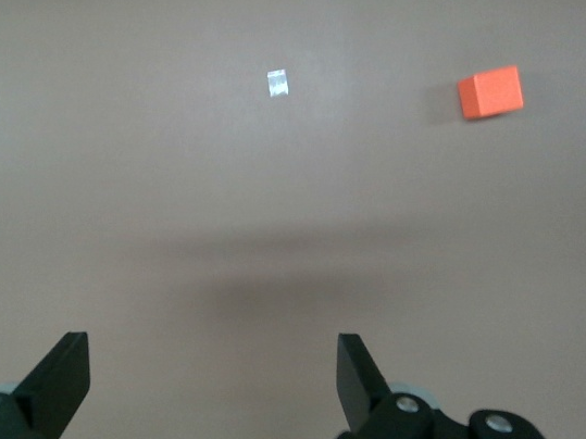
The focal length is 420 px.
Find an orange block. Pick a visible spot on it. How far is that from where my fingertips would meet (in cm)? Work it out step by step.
Where the fingertips would meet: pixel (215, 342), depth: about 16.4 cm
Orange block: pixel (488, 93), depth: about 49.3 cm
Forward = object depth - fingertip depth = 49.3 - 16.4 = 32.9 cm
Right of the fingertips: about 30.2 cm
Down from the fingertips: about -16.7 cm
Total distance = sqrt(forward^2 + right^2 + down^2) = sqrt(32.9^2 + 30.2^2 + (-16.7)^2) = 47.7 cm
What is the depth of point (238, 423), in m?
0.595
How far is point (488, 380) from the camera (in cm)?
55.8
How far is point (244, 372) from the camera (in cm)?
58.8
